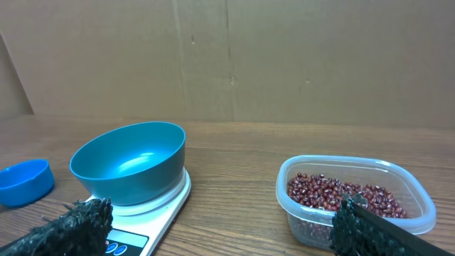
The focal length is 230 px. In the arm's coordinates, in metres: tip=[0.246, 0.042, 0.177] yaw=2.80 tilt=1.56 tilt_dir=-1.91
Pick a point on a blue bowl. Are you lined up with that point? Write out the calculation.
Blue bowl: at (126, 166)
Spot straight below the gripper: below the image
Error right in the image ≈ -0.191 m
Error up in the image ≈ 0.269 m
Image right, in the arm's axes = (cos(yaw), sin(yaw)) = (cos(2.80), sin(2.80)) = (-0.942, 0.335)
Image up, in the arm's axes = (-sin(yaw), cos(yaw)) = (-0.335, -0.942)
Move = error right * image right + error up * image up = -0.191 * (-0.942, 0.335) + 0.269 * (-0.335, -0.942) = (0.090, -0.317) m
Target = tip + move = (0.246, 0.042) + (0.090, -0.317) = (0.336, -0.275) m
Distance to move = sqrt(0.090^2 + (-0.317)^2) = 0.330 m
Lined up (within 0.02 m)? 0.330 >= 0.02, so no
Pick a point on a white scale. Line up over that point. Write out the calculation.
White scale: at (143, 220)
Spot straight below the gripper: below the image
Error right in the image ≈ -0.128 m
Error up in the image ≈ 0.159 m
Image right, in the arm's axes = (cos(yaw), sin(yaw)) = (cos(2.80), sin(2.80)) = (-0.942, 0.335)
Image up, in the arm's axes = (-sin(yaw), cos(yaw)) = (-0.335, -0.942)
Move = error right * image right + error up * image up = -0.128 * (-0.942, 0.335) + 0.159 * (-0.335, -0.942) = (0.067, -0.193) m
Target = tip + move = (0.246, 0.042) + (0.067, -0.193) = (0.313, -0.151) m
Distance to move = sqrt(0.067^2 + (-0.193)^2) = 0.204 m
Lined up before the move (within 0.02 m)? 0.204 >= 0.02, so no
